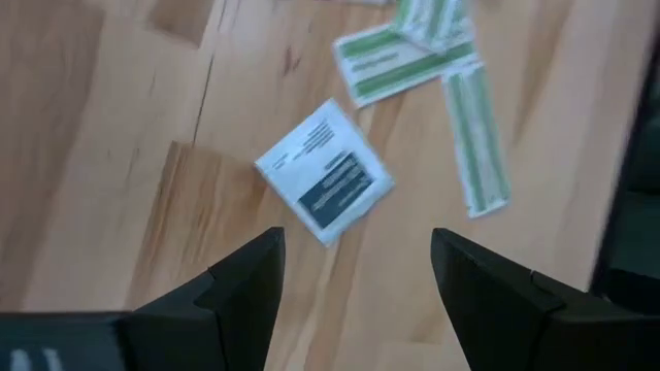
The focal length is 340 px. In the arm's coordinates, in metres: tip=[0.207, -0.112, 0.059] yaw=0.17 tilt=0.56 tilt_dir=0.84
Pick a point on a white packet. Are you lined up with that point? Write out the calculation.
White packet: pixel (325, 184)
Going straight down, the gripper lands at: (300, 226)
Gap right in the image ≈ 0.013 m
Gap up in the image ≈ 0.020 m
Image right, in the arm's axes = (cos(yaw), sin(yaw)) = (cos(0.17), sin(0.17)) = (0.986, 0.169)
Image up, in the arm's axes = (-sin(yaw), cos(yaw)) = (-0.169, 0.986)
Move = gap right × image right + gap up × image up = 0.013 × (0.986, 0.169) + 0.020 × (-0.169, 0.986) = (0.009, 0.022) m
New position = tip + move = (0.207, -0.112) + (0.009, 0.022) = (0.216, -0.090) m
Length of the move = √(0.009² + 0.022²) = 0.024 m
Lined up (within 0.02 m)? 0.024 ≥ 0.02, so no
